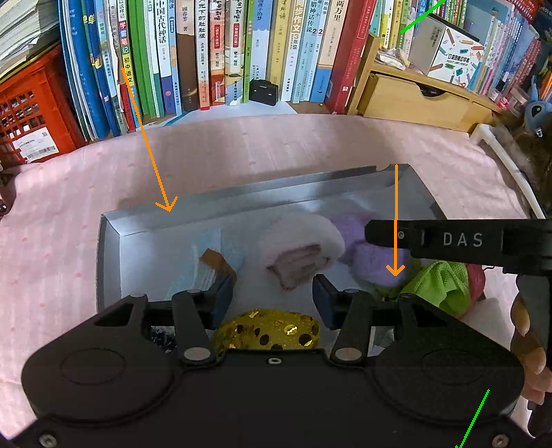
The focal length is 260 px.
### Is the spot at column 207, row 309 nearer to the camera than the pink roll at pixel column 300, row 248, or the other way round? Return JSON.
{"estimate": "spot at column 207, row 309"}

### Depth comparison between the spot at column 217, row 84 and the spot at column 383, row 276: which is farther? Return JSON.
{"estimate": "spot at column 217, row 84"}

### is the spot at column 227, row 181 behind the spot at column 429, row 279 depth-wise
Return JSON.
{"estimate": true}

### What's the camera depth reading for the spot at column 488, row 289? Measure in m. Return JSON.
{"estimate_m": 0.213}

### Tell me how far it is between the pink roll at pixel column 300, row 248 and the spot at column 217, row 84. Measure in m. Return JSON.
{"estimate_m": 0.239}

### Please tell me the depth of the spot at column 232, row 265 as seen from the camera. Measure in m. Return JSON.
{"estimate_m": 0.196}

